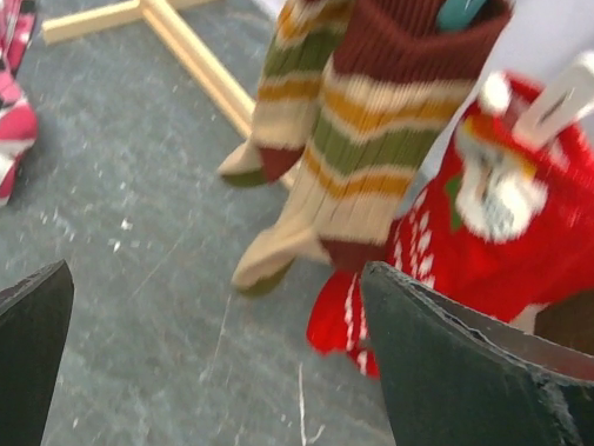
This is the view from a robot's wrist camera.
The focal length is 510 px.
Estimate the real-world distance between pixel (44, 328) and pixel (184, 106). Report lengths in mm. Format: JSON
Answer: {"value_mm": 496}
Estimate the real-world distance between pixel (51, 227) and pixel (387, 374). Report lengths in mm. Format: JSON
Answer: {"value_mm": 406}
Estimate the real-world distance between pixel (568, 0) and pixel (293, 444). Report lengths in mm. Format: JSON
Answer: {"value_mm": 466}
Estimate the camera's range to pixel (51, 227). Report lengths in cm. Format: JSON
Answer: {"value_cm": 44.8}
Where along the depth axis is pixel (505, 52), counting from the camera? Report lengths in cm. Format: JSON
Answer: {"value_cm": 55.9}
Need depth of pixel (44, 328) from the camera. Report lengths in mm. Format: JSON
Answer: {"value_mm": 117}
